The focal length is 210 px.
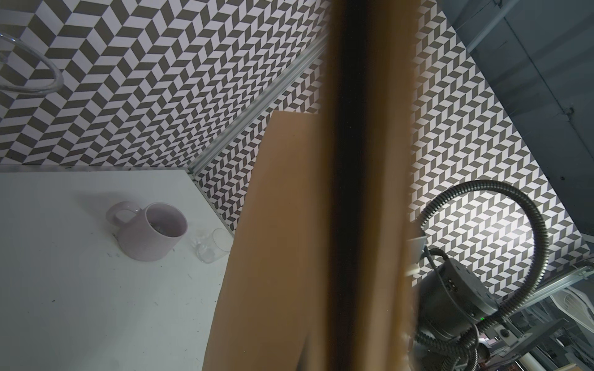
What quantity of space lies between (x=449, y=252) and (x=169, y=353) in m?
0.802

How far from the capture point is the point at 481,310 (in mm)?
193

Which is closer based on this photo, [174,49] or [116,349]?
[116,349]

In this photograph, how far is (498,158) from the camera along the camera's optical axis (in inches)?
25.09

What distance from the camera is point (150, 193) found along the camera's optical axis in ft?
1.820

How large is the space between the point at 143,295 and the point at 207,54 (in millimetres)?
489

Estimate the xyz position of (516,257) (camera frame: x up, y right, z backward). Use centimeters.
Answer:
(-17.5, 65.2, -67.2)

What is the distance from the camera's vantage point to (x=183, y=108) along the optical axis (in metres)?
0.518

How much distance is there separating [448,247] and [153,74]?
0.899 meters

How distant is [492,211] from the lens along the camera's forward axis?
0.663m

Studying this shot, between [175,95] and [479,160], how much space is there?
0.852m

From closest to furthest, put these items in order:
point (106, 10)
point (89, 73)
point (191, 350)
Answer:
point (106, 10), point (89, 73), point (191, 350)

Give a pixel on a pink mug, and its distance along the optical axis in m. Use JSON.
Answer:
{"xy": [151, 231], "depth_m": 0.426}

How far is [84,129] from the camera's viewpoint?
0.404 m

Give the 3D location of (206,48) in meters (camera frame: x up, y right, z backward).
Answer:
(0.292, -0.225, -0.429)

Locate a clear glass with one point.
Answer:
(213, 246)

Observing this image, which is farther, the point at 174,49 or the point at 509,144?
the point at 509,144

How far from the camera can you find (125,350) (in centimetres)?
35.6

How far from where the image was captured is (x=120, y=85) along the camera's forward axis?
38.2 cm
